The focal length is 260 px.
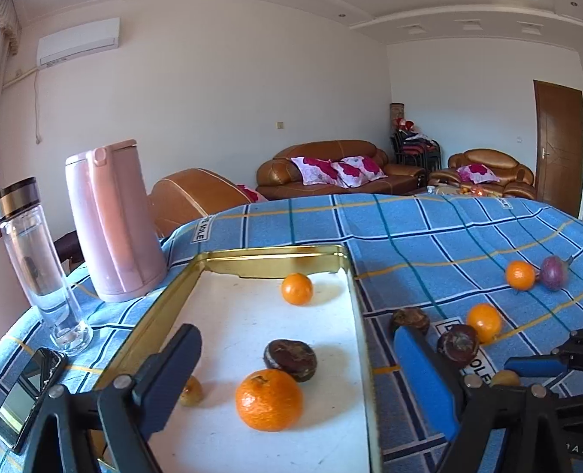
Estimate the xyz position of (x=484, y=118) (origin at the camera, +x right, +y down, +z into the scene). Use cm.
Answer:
(287.6, -185.3, 287.8)

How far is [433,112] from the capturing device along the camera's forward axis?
348.8 cm

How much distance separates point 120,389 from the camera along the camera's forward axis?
2.38 inches

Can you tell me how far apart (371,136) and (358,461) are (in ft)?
14.000

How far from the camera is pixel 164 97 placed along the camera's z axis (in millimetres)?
1958

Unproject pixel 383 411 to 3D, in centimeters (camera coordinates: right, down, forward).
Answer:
(6.8, 12.8, 15.3)

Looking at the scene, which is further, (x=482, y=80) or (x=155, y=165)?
(x=482, y=80)

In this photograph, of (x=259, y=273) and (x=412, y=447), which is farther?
(x=259, y=273)

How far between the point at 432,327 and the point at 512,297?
13.8cm

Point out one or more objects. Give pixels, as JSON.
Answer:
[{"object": "tin", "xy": [360, 305]}]

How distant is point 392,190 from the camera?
2.667m

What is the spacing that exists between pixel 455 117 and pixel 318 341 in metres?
4.420

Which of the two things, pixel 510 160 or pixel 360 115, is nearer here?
pixel 510 160

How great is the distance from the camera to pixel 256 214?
0.448m

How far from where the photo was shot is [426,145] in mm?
3410

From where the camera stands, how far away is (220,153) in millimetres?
2475

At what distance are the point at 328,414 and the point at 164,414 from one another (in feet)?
0.424

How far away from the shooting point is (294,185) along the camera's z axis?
245.7 cm
